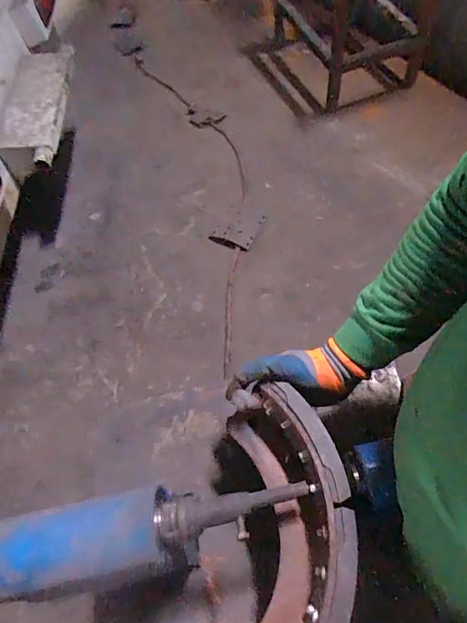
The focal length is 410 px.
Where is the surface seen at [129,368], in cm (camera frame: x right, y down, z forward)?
(-34.4, 19.2, 142.2)

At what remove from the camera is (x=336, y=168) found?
5.642 feet

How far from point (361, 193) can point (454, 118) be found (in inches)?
21.14

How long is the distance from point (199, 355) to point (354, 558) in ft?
3.48

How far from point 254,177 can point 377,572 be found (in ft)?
5.14

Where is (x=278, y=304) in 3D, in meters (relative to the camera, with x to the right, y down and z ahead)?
(0.167, -0.027, 1.492)

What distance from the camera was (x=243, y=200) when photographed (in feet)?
5.57

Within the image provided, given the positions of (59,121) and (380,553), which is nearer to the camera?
(380,553)

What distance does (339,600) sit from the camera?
14.34 inches

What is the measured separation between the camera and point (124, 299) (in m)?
1.62

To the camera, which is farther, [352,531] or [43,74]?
[43,74]

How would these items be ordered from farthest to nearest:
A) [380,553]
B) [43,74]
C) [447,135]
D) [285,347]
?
[447,135], [43,74], [285,347], [380,553]

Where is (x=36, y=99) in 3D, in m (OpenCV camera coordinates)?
(-0.696, -0.759, 1.539)

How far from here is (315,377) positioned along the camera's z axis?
45.5cm

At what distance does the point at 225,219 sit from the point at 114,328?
60.7 cm

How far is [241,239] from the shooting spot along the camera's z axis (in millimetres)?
1649

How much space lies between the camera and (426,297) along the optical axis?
16.04 inches

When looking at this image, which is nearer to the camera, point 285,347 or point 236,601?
point 236,601

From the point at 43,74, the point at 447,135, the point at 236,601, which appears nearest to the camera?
the point at 236,601

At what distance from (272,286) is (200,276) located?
29.2cm

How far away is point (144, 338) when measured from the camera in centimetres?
149.0

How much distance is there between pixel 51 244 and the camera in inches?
64.08

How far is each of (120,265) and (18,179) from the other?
0.44m
